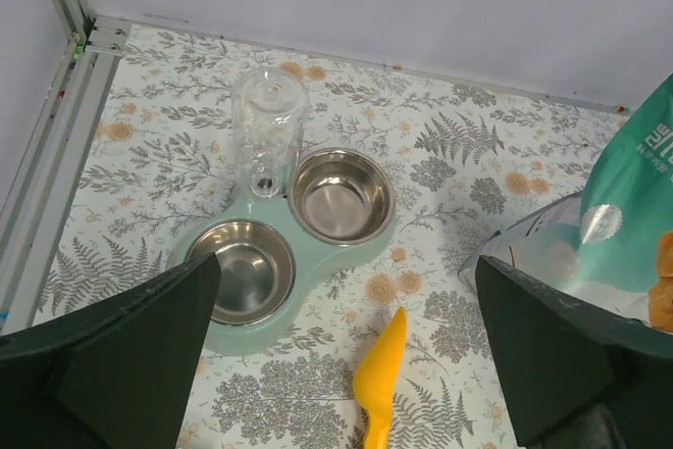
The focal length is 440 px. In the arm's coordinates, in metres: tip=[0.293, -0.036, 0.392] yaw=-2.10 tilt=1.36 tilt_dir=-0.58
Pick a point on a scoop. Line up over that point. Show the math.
Scoop: at (375, 378)
Spot straight below the gripper: (268, 381)
Error right in the image ≈ 0.106 m
Error up in the image ≈ 0.001 m
Image right, in the arm's axes = (cos(yaw), sin(yaw)) = (cos(-2.10), sin(-2.10)) = (-0.505, -0.863)
Image up, in the arm's axes = (-sin(yaw), cos(yaw)) = (0.863, -0.505)
Move = error right * image right + error up * image up = 0.106 * (-0.505, -0.863) + 0.001 * (0.863, -0.505) = (-0.053, -0.092) m
Target = tip + move = (0.293, -0.036) + (-0.053, -0.092) = (0.240, -0.128) m
Distance to move = sqrt((-0.053)^2 + (-0.092)^2) = 0.106 m
Lined up already (within 0.02 m)? 0.106 >= 0.02, so no
